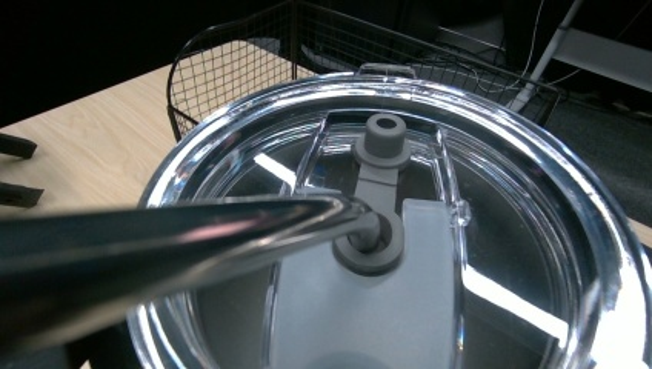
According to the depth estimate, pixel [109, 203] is 15.0 in from the camera.
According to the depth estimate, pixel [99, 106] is 19.8 in from the camera.
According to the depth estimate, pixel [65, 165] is 16.5 in from the camera.
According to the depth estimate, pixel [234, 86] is 22.2 in from the camera.
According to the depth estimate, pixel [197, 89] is 21.7 in from the camera.
